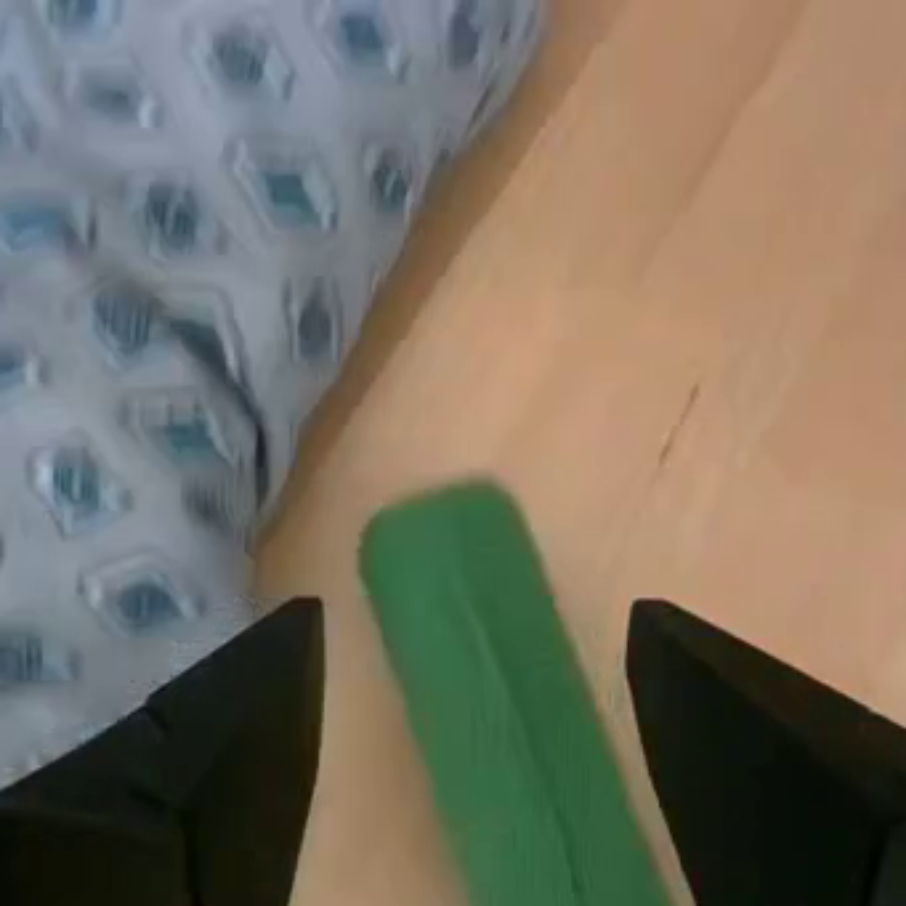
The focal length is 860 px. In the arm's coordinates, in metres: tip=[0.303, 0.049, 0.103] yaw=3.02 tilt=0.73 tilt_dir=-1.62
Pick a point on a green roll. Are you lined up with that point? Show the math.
Green roll: at (492, 705)
Going straight down, the gripper lands at: (464, 700)
Gap right in the picture ≈ 0.005 m
Gap up in the picture ≈ -0.001 m
Picture right, in the arm's axes = (cos(yaw), sin(yaw)) = (cos(3.02), sin(3.02)) = (-0.993, 0.121)
Picture up, in the arm's axes = (-sin(yaw), cos(yaw)) = (-0.121, -0.993)
Move = gap right × picture right + gap up × picture up = 0.005 × (-0.993, 0.121) + (-0.001) × (-0.121, -0.993) = (-0.005, 0.002) m
Target = tip + move = (0.303, 0.049) + (-0.005, 0.002) = (0.298, 0.051) m
Distance to move = √((-0.005)² + 0.002²) = 0.005 m
Lined up (within 0.02 m)? 0.005 < 0.02, so yes
